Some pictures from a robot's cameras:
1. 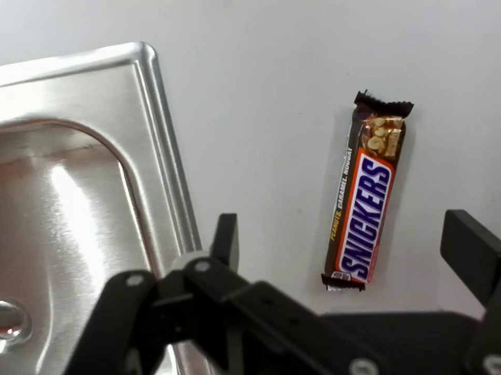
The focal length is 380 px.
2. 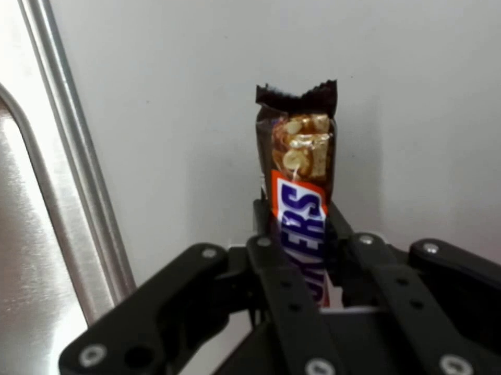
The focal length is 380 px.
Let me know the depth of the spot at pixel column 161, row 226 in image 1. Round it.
~25 centimetres
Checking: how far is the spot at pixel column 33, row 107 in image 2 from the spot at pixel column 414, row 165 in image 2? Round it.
~20 centimetres
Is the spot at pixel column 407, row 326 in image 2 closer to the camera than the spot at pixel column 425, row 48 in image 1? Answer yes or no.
Yes
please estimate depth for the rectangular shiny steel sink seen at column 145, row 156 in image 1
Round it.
~24 centimetres
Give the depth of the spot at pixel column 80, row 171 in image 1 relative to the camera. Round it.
~24 centimetres
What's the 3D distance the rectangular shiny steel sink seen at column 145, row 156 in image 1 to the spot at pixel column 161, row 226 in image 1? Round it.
~5 centimetres
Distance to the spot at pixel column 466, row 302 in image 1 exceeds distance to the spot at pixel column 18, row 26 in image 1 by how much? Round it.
~4 centimetres
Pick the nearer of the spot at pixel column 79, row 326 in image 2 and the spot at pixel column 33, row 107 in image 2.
The spot at pixel column 33, row 107 in image 2
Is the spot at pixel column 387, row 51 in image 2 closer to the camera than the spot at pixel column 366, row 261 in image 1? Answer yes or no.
Yes
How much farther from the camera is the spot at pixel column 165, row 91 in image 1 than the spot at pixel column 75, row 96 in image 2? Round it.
5 centimetres
